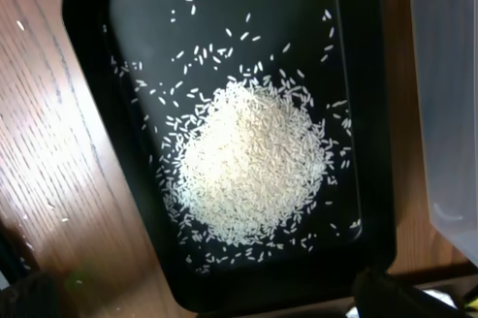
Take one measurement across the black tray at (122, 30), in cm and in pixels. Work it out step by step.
True size ~ 19.7 cm
Opposite edges: (118, 158), (387, 141)
Size in the image = sqrt((387 - 118)**2 + (158 - 141)**2) = 270 px
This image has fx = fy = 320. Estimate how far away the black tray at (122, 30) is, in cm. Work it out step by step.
Distance = focal length * true size / size in the image = 320 * 19.7 / 270 = 23.3 cm
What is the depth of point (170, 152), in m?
0.26
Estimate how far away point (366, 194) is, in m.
0.27
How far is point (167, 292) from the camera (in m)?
0.33
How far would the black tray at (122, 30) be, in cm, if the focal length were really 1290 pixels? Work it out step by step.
Distance = focal length * true size / size in the image = 1290 * 19.7 / 270 = 94.1 cm
